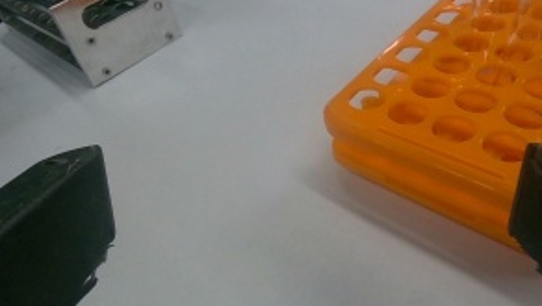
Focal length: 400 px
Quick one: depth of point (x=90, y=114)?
0.336 m

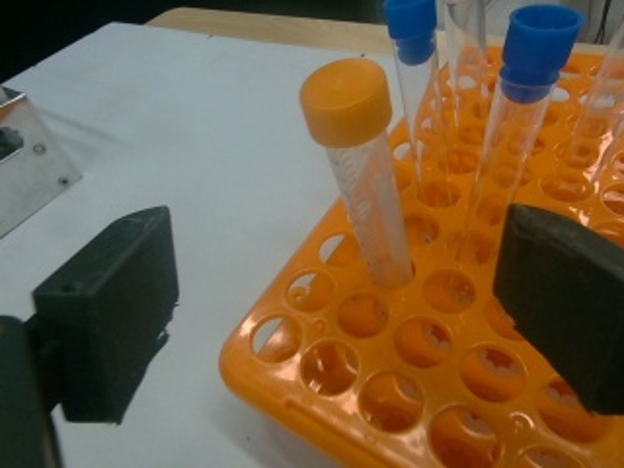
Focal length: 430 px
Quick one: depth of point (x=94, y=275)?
0.067 m

